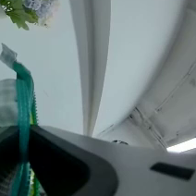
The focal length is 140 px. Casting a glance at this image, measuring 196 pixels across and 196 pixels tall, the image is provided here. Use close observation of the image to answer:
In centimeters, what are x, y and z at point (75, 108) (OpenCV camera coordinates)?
(-26.2, 13.1, 176.0)

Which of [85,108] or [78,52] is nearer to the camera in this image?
[78,52]

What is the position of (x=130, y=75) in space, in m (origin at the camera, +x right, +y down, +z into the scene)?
(0.350, -0.226, 1.611)

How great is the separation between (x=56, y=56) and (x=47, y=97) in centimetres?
44.9

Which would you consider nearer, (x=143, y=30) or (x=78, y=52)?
(x=78, y=52)

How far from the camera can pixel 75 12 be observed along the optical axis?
704 mm

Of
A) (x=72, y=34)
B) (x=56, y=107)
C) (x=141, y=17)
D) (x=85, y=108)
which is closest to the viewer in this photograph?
(x=72, y=34)

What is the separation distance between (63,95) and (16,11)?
1.100m

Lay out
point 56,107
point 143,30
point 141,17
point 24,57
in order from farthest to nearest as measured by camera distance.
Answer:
point 56,107 → point 143,30 → point 141,17 → point 24,57

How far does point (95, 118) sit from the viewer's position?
7.130ft

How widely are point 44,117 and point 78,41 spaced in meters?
0.947

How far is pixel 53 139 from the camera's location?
8.8 cm

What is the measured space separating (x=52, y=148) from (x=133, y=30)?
1069mm

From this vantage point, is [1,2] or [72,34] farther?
[72,34]

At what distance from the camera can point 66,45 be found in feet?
2.817

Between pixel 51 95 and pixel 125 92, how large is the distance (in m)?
1.060

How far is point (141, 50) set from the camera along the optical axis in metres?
1.339

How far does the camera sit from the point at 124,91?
6.249 feet

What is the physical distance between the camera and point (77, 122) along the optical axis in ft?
7.393

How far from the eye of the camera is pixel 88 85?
148.1 cm

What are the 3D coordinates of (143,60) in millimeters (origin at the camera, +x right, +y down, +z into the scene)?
(487, -359, 1553)

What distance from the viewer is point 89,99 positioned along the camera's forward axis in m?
1.784

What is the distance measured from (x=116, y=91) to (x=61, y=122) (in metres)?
0.793
